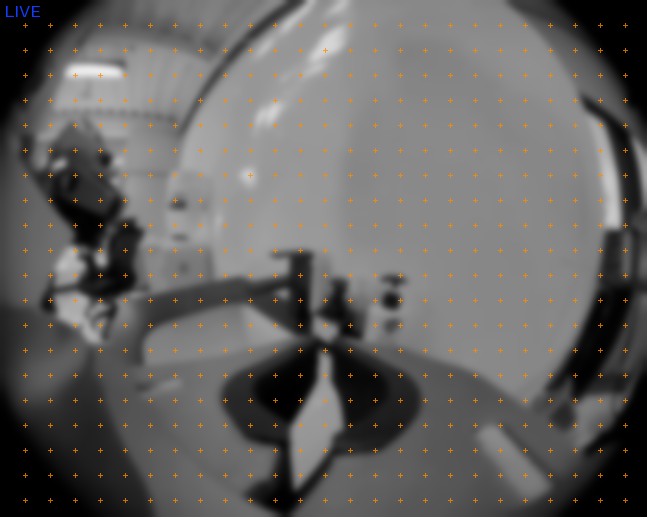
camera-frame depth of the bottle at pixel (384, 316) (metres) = 0.237
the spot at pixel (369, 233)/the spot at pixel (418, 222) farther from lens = spot at pixel (369, 233)
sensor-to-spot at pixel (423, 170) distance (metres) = 0.239
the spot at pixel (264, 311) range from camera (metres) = 0.399
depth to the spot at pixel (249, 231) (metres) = 0.557
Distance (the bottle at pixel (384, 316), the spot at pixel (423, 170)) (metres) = 0.281
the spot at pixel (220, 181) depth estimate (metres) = 0.682
